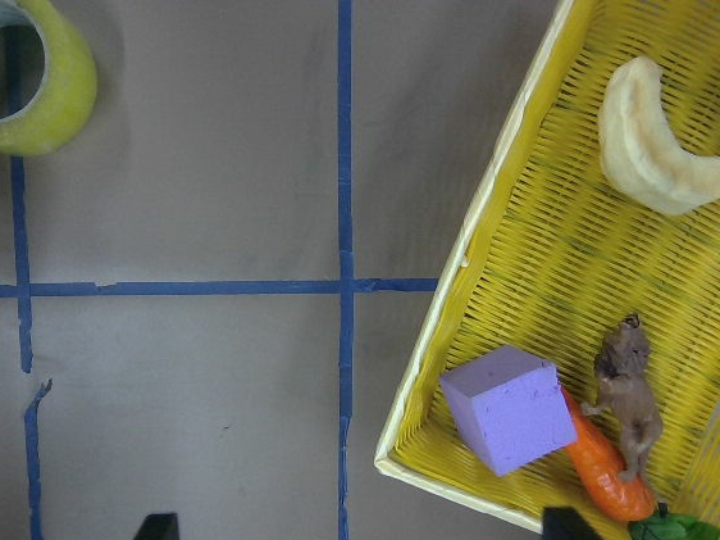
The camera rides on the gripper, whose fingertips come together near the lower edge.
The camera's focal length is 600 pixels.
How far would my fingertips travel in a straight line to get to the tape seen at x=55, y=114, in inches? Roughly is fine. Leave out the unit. 14
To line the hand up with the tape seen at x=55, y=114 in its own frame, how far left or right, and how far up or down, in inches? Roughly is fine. left 7, then up 6
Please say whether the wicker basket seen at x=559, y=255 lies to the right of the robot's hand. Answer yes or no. yes
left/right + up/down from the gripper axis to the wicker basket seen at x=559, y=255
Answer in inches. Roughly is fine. right 7, then up 3
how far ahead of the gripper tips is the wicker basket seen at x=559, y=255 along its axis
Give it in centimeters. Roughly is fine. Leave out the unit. 29
